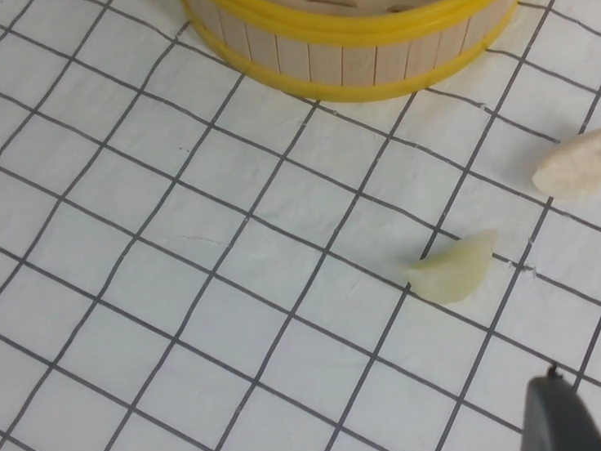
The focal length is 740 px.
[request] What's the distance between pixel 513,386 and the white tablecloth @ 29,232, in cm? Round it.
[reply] 27 cm
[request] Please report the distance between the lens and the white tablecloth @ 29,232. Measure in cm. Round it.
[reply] 41 cm
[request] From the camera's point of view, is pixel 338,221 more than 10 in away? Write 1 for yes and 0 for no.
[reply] 1
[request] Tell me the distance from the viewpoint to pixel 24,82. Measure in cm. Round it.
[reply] 45 cm
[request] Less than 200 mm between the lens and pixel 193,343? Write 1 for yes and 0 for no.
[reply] 0
